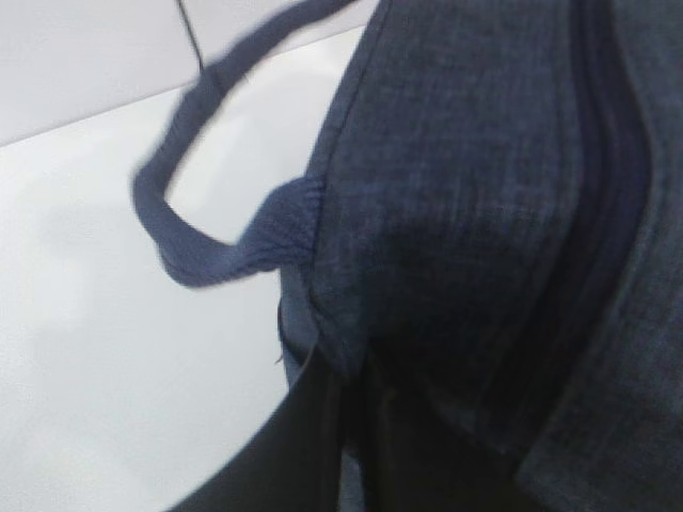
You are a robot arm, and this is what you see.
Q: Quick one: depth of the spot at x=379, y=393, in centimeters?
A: about 9.1cm
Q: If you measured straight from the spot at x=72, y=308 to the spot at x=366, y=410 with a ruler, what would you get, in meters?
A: about 0.290m
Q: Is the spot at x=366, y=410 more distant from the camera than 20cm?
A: no
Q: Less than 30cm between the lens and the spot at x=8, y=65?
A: no
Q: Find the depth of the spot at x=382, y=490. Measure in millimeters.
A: about 67mm
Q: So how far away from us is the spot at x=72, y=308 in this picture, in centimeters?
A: about 32.6cm
